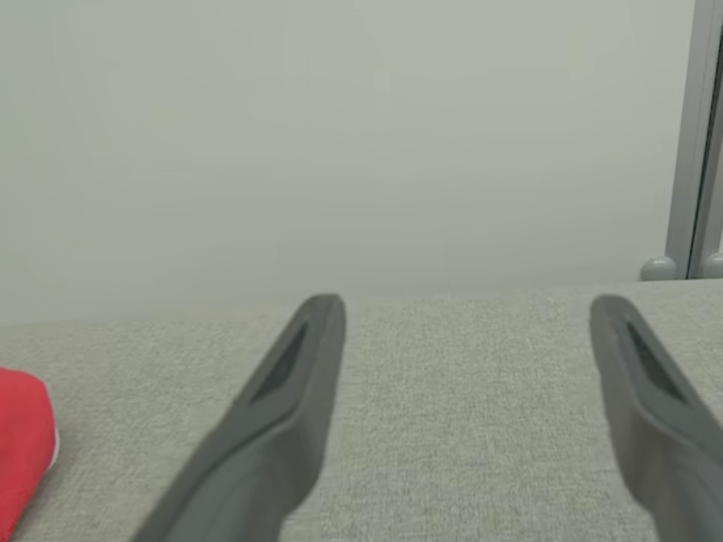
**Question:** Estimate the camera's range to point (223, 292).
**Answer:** About 76.5 centimeters from the camera.

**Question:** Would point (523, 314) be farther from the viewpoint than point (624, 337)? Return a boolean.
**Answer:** true

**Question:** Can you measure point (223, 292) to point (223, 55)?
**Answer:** roughly 26.1 centimeters

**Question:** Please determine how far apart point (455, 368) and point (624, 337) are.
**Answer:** I'd say 24.9 centimeters.

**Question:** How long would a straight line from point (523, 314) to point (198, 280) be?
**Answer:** I'd say 47.3 centimeters.

